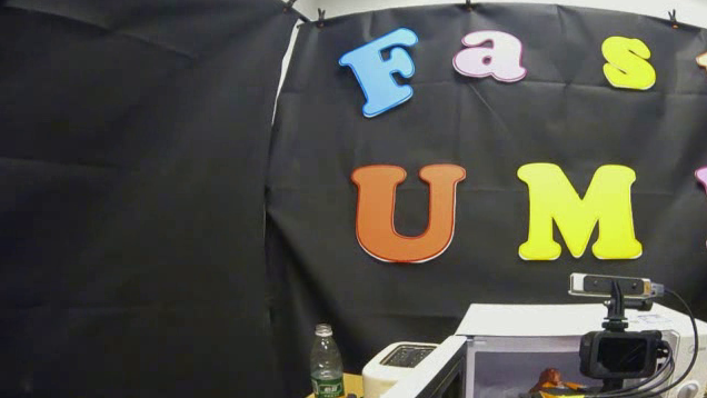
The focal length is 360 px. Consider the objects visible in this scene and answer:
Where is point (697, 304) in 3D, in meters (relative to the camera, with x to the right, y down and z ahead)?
(0.853, 0.284, 0.542)

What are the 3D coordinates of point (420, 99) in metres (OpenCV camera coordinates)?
(0.181, -0.335, 0.999)

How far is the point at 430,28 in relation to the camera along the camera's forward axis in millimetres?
1057

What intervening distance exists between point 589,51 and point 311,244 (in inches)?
41.86

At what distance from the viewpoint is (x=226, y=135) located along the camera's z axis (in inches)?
35.91

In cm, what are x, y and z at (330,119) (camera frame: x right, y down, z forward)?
(-7.7, -26.9, 104.7)

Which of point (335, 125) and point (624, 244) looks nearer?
point (624, 244)

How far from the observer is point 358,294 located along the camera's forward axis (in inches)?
34.93

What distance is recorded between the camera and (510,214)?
828 mm

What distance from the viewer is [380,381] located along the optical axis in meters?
0.457

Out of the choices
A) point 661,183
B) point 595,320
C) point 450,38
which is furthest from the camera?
point 450,38

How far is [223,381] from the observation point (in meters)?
0.772

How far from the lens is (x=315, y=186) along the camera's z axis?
38.77 inches

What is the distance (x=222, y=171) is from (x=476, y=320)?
73.3 cm

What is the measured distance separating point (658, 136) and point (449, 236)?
0.697 m

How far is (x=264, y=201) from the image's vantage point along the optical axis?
982 mm

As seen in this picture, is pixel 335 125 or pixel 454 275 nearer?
pixel 454 275

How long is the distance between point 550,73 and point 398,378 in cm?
99.0

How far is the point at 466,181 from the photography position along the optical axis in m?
0.888

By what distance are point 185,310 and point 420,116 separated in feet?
2.786

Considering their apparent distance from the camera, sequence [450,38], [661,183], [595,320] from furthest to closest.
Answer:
[450,38], [661,183], [595,320]

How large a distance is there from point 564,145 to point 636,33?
24.25 inches

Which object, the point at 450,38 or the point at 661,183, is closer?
the point at 661,183
